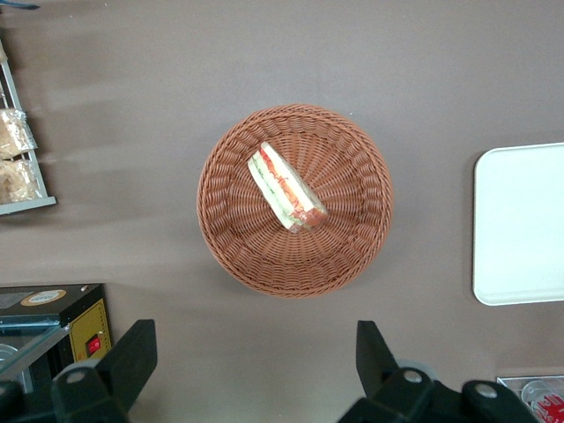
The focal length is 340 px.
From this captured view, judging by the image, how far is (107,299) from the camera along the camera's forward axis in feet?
2.00

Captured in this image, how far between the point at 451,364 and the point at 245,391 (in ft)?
1.25

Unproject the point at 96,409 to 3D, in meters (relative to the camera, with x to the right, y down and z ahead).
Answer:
(-0.047, 0.048, 0.084)

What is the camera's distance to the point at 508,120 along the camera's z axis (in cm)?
53.3

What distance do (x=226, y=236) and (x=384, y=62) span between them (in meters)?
0.37

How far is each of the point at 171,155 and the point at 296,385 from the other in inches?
18.39

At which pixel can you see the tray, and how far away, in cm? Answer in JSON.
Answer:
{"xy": [521, 225], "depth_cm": 56.1}

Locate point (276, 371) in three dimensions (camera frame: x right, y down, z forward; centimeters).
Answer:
(-1.5, 28.5, 62.6)

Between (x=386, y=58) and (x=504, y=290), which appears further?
(x=504, y=290)

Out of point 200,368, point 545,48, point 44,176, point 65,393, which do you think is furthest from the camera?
point 200,368

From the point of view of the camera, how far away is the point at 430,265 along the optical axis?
1.903 feet

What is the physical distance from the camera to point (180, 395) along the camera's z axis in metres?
0.64

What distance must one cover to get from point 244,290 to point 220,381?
7.36 inches

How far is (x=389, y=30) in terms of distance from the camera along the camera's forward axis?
0.51 meters

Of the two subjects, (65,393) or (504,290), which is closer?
(65,393)

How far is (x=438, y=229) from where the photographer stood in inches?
22.37

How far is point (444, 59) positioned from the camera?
1.705 feet

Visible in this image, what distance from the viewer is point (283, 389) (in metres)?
0.63
